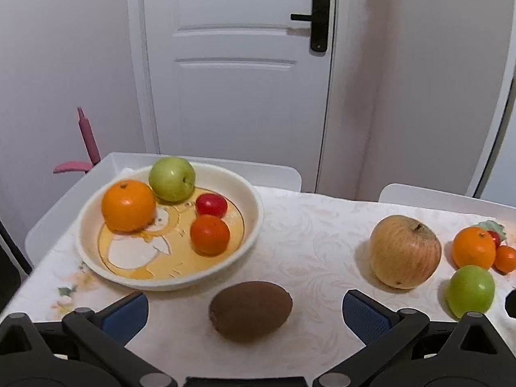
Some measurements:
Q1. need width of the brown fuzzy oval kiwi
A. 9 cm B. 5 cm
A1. B

